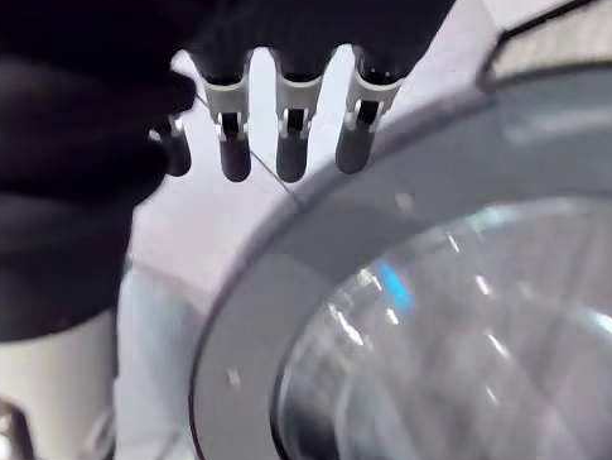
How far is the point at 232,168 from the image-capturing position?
0.595 ft

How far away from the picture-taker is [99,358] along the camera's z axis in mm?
76

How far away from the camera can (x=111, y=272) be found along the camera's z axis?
0.070 m

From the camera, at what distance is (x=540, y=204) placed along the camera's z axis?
231 millimetres

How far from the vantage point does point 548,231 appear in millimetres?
240

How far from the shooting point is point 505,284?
259 millimetres

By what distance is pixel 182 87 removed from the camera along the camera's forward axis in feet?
0.202

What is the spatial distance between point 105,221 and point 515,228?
237 mm

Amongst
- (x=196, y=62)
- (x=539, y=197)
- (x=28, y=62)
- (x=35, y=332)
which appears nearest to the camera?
(x=28, y=62)

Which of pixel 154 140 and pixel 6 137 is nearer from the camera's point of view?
pixel 6 137

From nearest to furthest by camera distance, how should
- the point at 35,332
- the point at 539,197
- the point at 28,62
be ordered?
1. the point at 28,62
2. the point at 35,332
3. the point at 539,197

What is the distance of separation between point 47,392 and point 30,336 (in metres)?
0.014

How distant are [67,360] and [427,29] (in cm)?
9.9

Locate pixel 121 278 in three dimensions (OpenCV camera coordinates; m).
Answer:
(-0.036, 0.009, 0.075)

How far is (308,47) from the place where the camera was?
8.6 cm

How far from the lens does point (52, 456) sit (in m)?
0.078

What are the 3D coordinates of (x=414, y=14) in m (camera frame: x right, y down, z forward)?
(0.021, -0.043, 0.084)

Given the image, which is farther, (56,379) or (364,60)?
(364,60)

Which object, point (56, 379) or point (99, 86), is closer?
point (99, 86)

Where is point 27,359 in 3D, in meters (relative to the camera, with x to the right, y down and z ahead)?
(-0.049, 0.023, 0.065)

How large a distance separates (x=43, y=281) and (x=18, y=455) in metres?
0.043

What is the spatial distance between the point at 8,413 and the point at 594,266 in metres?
0.287
